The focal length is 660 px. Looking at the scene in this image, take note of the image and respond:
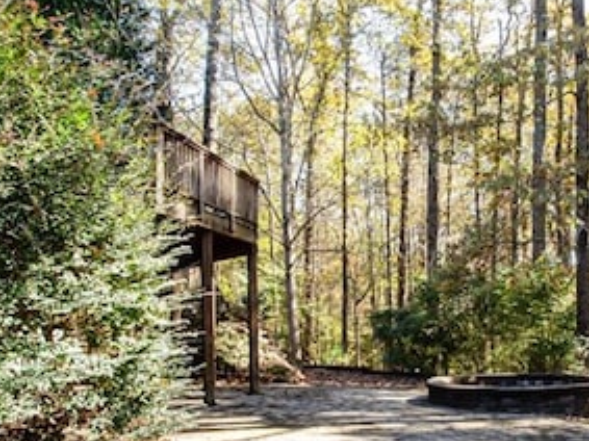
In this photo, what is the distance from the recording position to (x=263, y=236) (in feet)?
81.1

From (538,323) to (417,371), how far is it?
10.3 feet

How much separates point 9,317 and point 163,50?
35.7ft

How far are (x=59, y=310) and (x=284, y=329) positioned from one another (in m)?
16.4

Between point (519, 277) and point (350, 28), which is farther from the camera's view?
point (350, 28)

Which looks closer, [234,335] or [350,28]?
[234,335]

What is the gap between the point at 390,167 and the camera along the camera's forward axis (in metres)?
24.0

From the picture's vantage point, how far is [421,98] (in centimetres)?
1537

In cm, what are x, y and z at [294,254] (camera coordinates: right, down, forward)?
(10, 109, 2058)

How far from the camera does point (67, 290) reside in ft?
17.1

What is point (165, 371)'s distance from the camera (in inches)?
224

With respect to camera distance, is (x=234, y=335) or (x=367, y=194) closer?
(x=234, y=335)

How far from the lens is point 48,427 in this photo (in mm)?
5154

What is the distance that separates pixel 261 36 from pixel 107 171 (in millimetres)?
12433

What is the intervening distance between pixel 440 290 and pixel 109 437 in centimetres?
925

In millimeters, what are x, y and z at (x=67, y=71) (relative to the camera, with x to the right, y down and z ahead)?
(-1687, -1115, 5820)

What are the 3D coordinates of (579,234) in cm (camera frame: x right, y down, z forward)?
(493, 19, 1080)

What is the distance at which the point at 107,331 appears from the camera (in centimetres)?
553

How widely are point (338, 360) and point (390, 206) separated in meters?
6.17

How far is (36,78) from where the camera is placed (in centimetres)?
544

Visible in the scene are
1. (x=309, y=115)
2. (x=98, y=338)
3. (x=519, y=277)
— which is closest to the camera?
(x=98, y=338)

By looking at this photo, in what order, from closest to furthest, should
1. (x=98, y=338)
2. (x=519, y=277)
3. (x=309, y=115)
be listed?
(x=98, y=338) < (x=519, y=277) < (x=309, y=115)

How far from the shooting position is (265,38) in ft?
57.0
